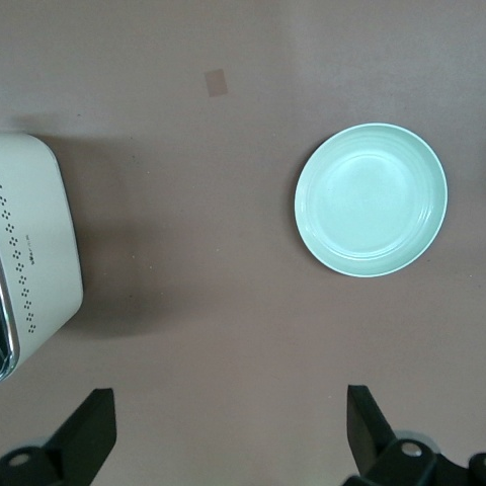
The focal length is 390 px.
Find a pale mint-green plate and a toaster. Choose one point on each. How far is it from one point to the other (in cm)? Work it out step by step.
Pale mint-green plate: pixel (371, 191), depth ~ 51.8 cm
Toaster: pixel (6, 277), depth ~ 36.4 cm
Difference across the image ~ 39.8 cm
Depth difference = 51.8 - 36.4 = 15.4 cm
Straight-line distance = sqrt(difference across the image**2 + depth difference**2) = sqrt(39.8**2 + 15.4**2) = 42.7 cm
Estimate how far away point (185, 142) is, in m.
0.50
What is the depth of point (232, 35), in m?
0.47
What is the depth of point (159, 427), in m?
0.60
